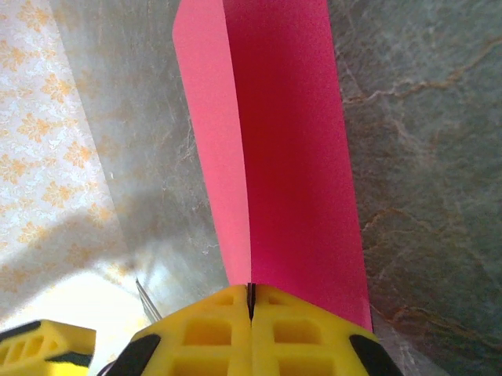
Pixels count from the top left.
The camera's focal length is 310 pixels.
Getting the TCP in line with the pink paper at (267,115) takes 0.1 inches right and 2.0 inches up.
The forward offset of the pink paper at (267,115) from the gripper's fingertips along the gripper's axis is 0.9 inches.
